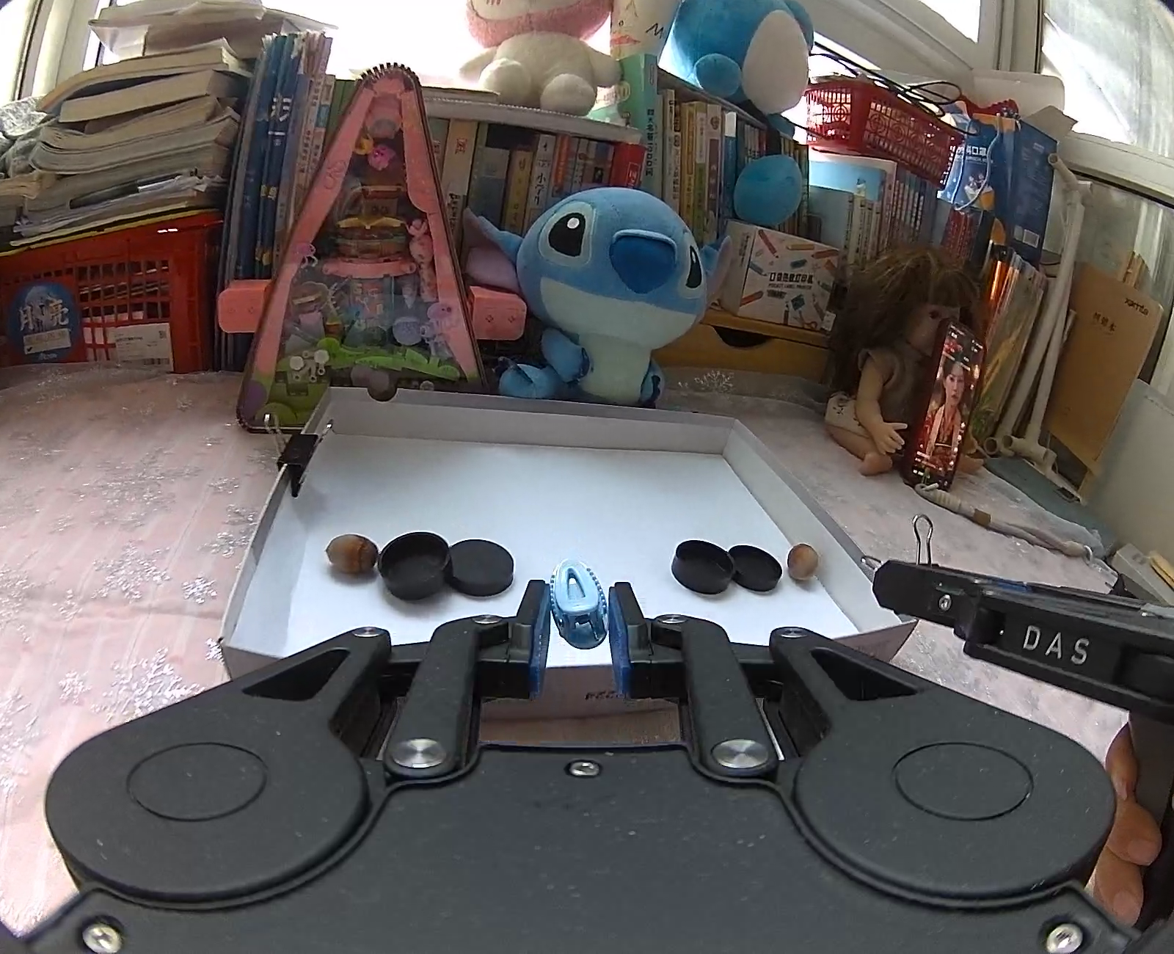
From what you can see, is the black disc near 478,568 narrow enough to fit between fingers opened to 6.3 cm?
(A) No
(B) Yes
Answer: (B)
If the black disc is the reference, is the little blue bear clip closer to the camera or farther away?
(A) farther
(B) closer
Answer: (B)
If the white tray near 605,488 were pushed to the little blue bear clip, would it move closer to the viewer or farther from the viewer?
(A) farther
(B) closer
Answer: (B)
